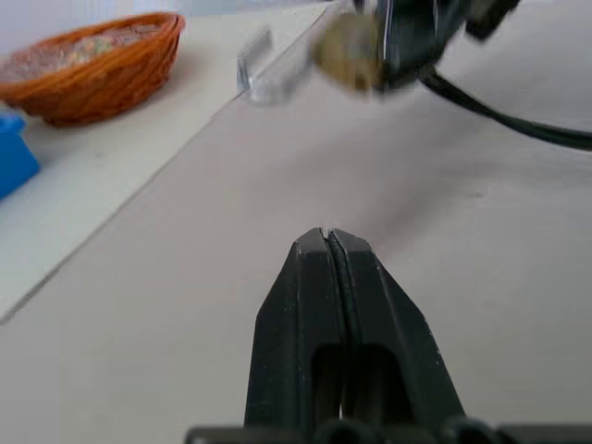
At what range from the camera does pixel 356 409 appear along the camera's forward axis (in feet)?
0.212

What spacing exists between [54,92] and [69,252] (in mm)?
223

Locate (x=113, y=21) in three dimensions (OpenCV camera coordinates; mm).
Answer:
(-308, -342, 610)

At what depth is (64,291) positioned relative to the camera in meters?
0.268

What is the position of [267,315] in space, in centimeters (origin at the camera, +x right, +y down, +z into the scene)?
(-0.5, 1.7, 6.7)

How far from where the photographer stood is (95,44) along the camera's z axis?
522 mm

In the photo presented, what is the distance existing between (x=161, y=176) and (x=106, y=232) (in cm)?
7.7

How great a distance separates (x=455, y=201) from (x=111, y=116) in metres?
0.441

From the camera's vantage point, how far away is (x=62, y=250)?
0.304m

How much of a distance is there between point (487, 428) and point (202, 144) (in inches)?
14.45

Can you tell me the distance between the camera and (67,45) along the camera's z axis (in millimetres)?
557

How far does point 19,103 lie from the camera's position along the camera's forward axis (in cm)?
42.3

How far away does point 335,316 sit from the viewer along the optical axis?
62 mm

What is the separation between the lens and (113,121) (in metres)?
0.477

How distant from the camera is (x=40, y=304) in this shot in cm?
26.4

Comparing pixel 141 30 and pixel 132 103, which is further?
pixel 141 30

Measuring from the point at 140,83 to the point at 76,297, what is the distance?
1.012 ft

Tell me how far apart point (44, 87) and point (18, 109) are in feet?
0.226

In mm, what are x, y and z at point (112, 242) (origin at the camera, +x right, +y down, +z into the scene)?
(-149, 16, 295)
